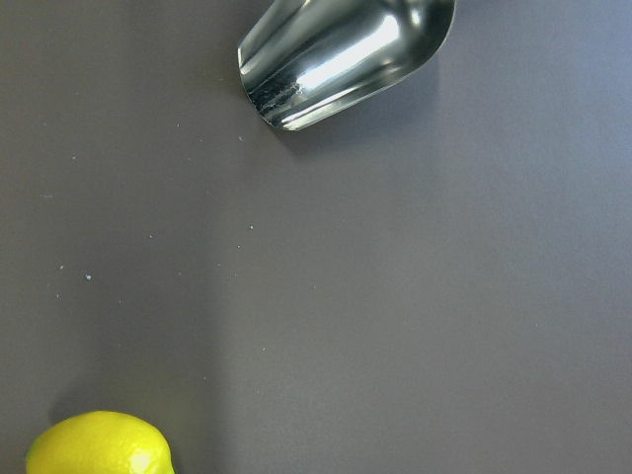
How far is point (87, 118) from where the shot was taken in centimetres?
31.5

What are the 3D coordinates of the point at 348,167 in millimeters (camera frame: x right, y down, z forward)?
(22, -48, 323)

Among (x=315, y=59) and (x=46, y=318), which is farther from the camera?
(x=46, y=318)

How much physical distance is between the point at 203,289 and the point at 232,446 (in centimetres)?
11.4

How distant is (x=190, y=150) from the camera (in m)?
0.32

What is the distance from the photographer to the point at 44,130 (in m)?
0.31

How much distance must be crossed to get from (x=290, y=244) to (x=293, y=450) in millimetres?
148

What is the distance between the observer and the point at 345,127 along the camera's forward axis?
1.057 ft

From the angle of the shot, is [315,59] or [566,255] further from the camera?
[566,255]

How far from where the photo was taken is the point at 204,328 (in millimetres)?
322

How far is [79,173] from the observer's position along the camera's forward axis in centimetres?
31.6

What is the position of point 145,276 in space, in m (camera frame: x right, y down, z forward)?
(-0.120, 0.028, 0.319)

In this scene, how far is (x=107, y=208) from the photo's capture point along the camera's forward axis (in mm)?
317

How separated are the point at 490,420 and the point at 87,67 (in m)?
0.38

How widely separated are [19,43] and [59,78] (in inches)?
1.42

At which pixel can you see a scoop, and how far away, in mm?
[336,54], 295 mm

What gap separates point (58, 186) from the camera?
1.035 feet
